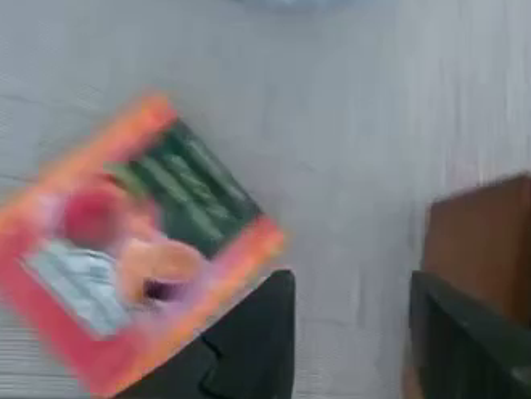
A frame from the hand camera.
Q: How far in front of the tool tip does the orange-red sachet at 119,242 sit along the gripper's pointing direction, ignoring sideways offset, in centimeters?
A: 5.3cm
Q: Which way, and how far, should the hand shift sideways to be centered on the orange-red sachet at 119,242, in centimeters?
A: left: 6.5cm
